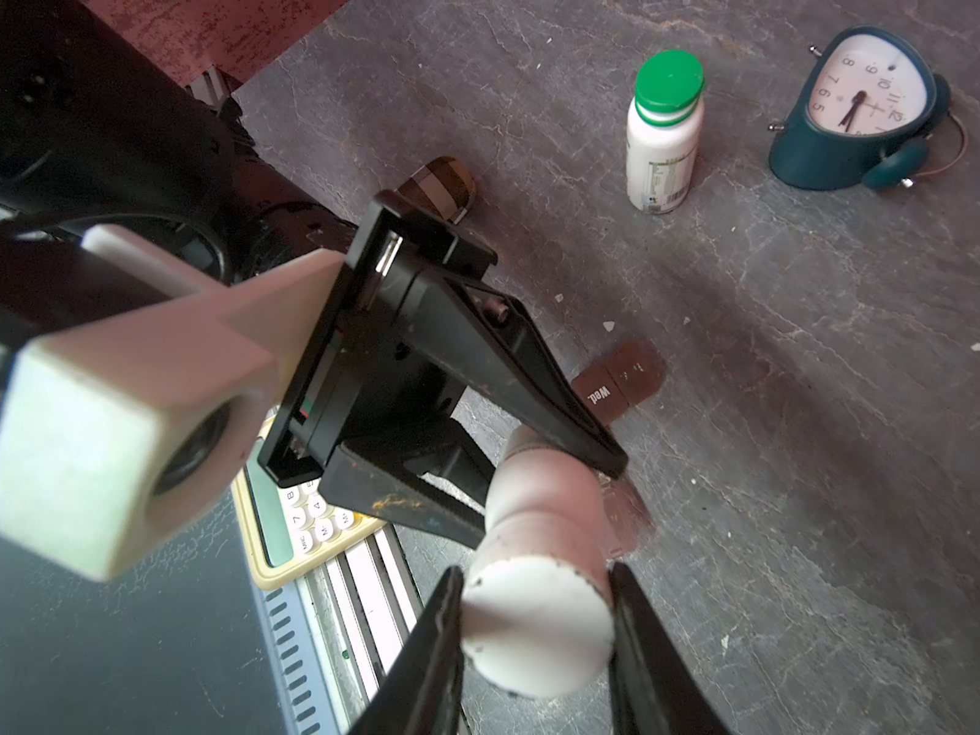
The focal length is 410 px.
Question: With x set to the clock's center column, would img[:, x:] contain the green-capped bottle at (664, 133)'s center?
Answer: no

Question: If the gripper moved left, as seen from its wrist camera, would that carry it toward the clock?
Answer: no

Question: Moving sideways at a steady speed, the green-capped bottle at (664, 133) would exit the picture slowest by heading which way, left or right?
Answer: left

